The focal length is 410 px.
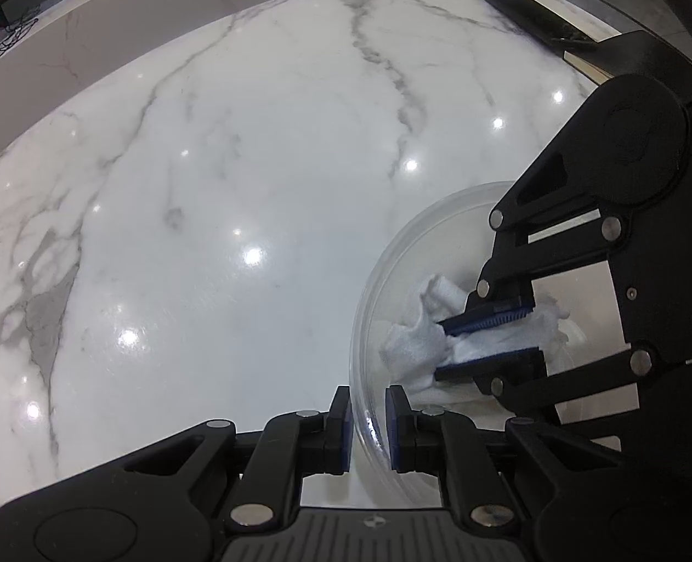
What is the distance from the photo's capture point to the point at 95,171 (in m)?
0.290

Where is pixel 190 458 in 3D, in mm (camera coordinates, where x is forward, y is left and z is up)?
(77, 34, -37)

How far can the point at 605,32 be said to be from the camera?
409 millimetres

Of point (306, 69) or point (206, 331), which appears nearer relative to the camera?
point (206, 331)

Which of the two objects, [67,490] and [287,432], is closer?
[67,490]

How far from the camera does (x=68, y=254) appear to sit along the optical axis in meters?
0.251

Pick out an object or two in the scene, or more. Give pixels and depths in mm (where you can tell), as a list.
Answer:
- black phone [539, 18]: 370 mm
- cloth [419, 339]: 178 mm
- clear plastic bowl [370, 329]

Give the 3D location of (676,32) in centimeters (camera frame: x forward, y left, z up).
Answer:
(138.7, -179.6, 143.5)

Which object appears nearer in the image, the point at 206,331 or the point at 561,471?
the point at 561,471

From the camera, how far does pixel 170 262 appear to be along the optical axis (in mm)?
242

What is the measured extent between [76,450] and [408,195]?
0.260 m

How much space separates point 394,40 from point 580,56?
20.1 cm

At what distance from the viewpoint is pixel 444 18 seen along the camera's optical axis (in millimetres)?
387

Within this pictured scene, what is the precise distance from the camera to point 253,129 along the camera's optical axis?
29.7cm

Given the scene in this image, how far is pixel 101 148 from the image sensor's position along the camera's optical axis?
30.3 cm

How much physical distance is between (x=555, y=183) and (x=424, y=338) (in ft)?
0.289

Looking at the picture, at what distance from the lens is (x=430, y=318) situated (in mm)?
183

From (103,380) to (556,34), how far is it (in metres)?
0.514
